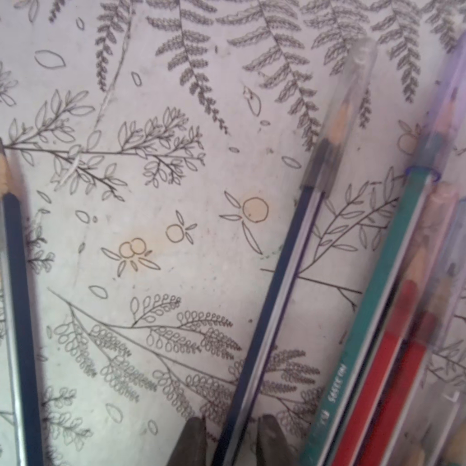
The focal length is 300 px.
The forward offset of the purple cap @ x=462, y=71 from the gripper's fingertips along the gripper's pointing direction is 5.9 cm.
From the end effector fingertips to the painted wooden pencil @ x=8, y=208 it is 9.8 cm.
For a straight-on approach to the purple cap @ x=462, y=71, shift the end effector 7.9 cm right and 9.7 cm up.
